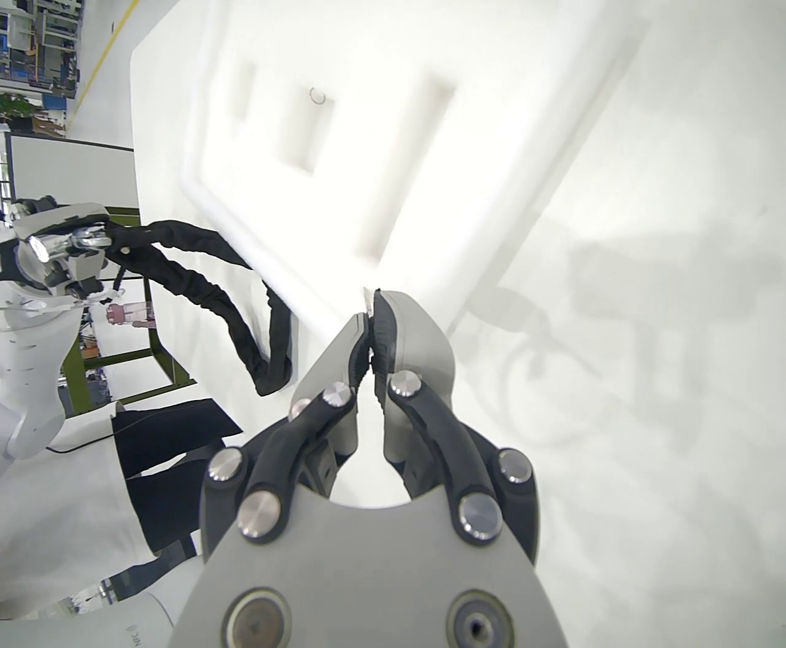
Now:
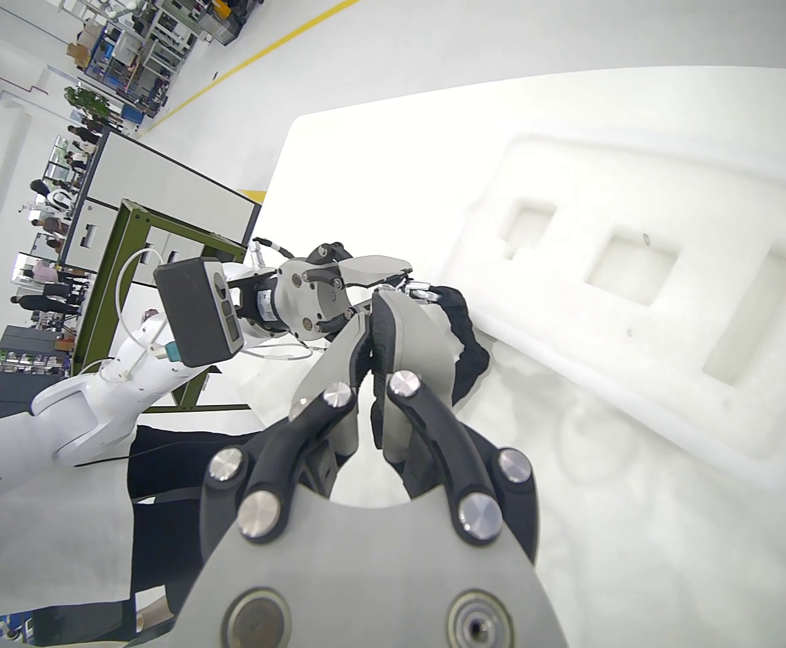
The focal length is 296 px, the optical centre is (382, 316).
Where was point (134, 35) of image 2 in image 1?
[21, 15]
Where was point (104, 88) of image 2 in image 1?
[16, 85]
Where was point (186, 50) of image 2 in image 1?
[79, 10]
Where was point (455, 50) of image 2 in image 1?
out of view
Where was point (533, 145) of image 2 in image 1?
out of view
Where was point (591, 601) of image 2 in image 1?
hidden
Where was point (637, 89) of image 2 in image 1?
out of view
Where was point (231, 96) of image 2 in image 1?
[134, 44]
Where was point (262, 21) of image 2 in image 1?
out of view
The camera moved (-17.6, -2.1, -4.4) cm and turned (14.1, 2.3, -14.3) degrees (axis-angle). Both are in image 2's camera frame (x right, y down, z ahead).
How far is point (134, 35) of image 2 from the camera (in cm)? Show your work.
Same point in image 1: (21, 15)
Lens distortion: too large to triangulate
Estimated depth ≈ 386.4 cm
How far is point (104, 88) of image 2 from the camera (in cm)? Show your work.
Same point in image 1: (16, 85)
Lens distortion: too large to triangulate
Estimated depth ≈ 421.6 cm
